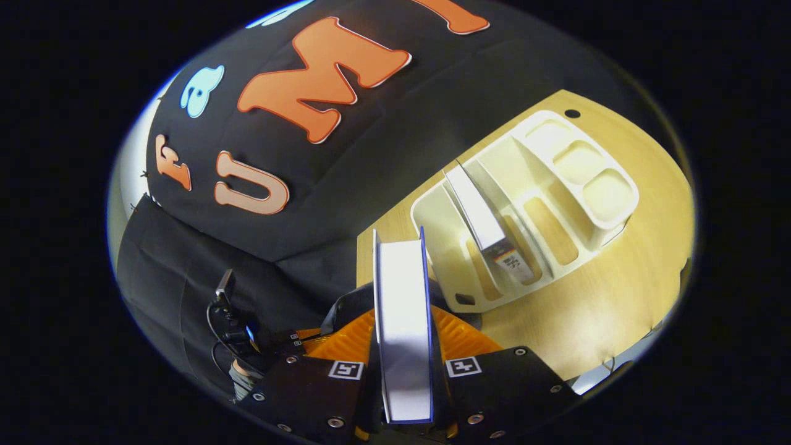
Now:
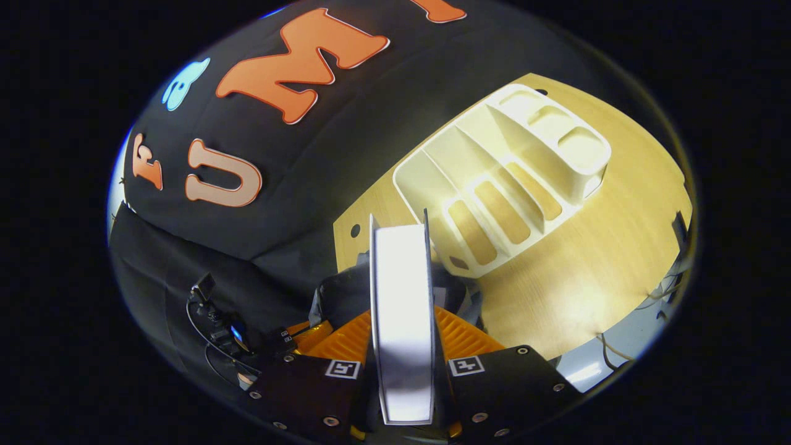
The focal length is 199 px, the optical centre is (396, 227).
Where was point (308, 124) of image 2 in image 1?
[331, 143]
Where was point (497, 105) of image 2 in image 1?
[523, 137]
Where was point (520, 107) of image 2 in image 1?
[546, 140]
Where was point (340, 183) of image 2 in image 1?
[366, 201]
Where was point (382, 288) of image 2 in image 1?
moved
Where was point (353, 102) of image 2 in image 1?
[378, 123]
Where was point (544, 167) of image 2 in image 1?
[566, 208]
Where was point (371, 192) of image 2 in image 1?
[396, 211]
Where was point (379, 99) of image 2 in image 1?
[404, 121]
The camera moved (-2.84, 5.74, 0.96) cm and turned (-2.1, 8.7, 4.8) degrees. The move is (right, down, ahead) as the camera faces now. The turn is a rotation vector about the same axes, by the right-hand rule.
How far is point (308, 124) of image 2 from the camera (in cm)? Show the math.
Match in image 1: (331, 143)
Lens distortion: too large to triangulate
Depth by eye ~ 42.8 cm
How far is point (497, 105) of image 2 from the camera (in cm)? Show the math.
Match in image 1: (523, 137)
Lens distortion: too large to triangulate
Depth by eye ~ 26.1 cm
